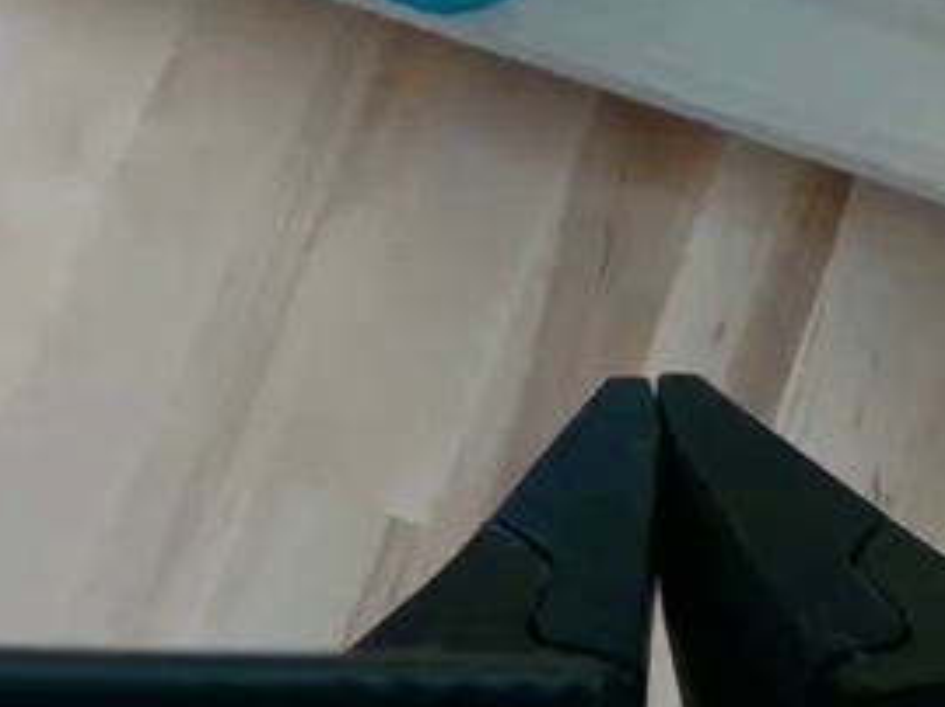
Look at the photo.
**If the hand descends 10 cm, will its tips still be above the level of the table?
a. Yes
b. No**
a

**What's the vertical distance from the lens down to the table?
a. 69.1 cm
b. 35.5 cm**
b

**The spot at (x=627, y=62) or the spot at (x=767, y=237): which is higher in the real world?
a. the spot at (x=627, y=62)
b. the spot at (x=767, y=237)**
a

